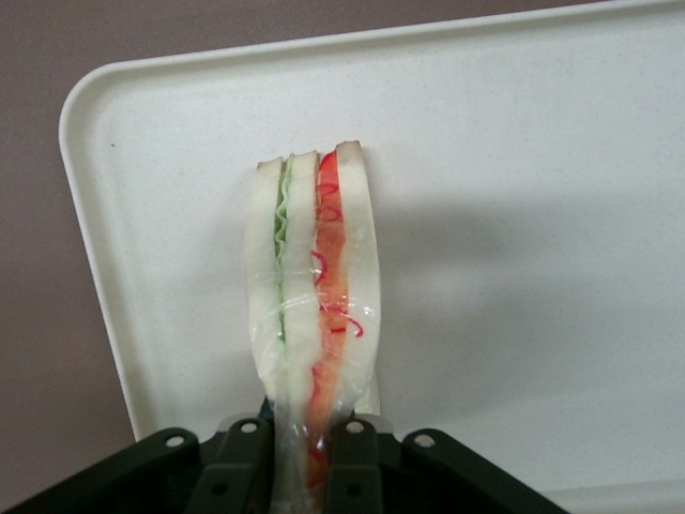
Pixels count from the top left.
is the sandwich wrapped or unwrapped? It's wrapped in clear plastic.
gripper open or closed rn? It's closed on the wrapped sandwich.
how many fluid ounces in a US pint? 16 US fluid ounces
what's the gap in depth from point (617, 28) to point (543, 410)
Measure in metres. 0.042 meters.
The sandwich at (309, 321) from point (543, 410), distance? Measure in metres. 0.158 meters.
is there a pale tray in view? Yes, there's an off-white tray with rounded corners.
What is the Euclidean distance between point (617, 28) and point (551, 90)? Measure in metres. 0.036 meters.
